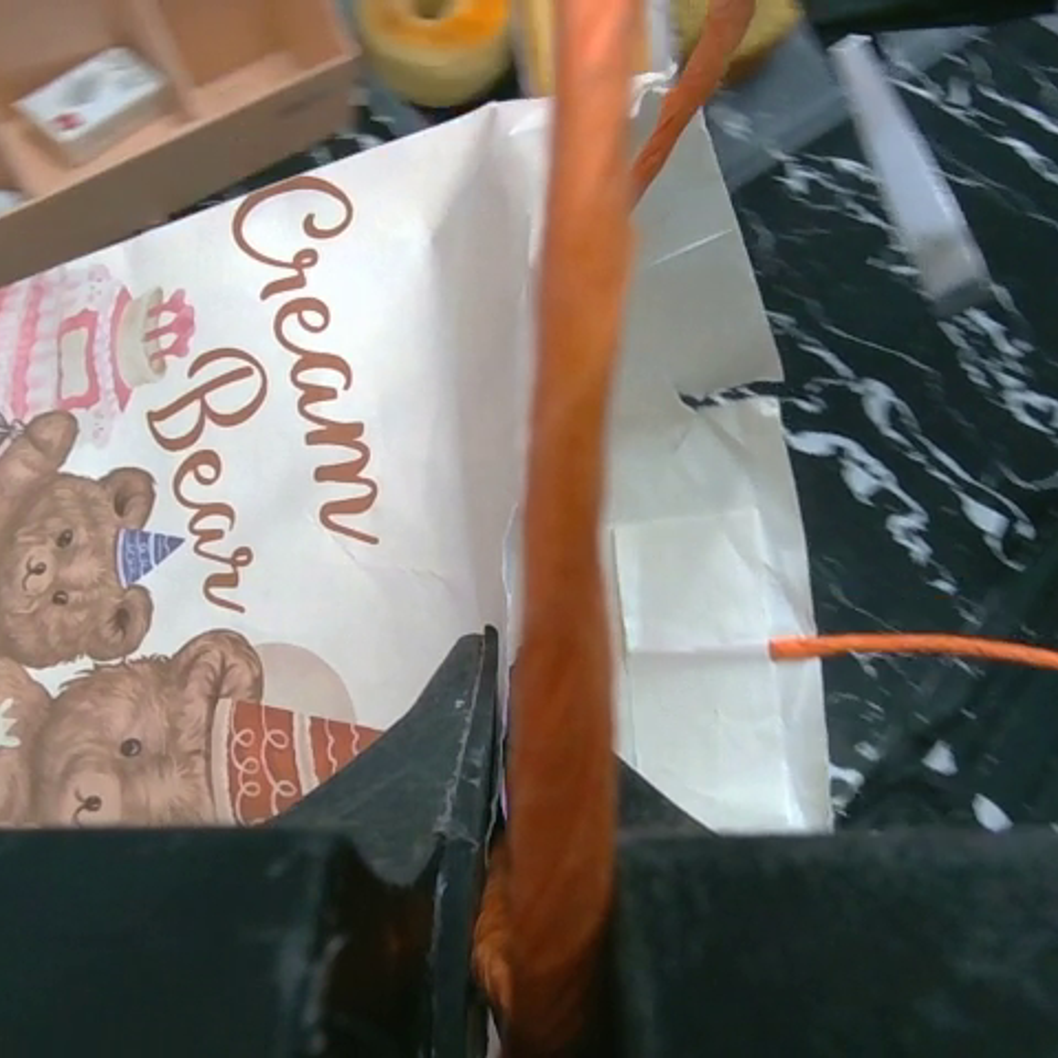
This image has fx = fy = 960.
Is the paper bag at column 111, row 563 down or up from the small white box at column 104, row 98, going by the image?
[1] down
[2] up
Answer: [1]
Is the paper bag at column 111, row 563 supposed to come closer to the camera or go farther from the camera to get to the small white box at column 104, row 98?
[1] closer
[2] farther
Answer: [2]
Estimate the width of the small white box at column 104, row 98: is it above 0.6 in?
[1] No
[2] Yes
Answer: [2]
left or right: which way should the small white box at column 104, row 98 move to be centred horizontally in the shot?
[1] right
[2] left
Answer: [1]
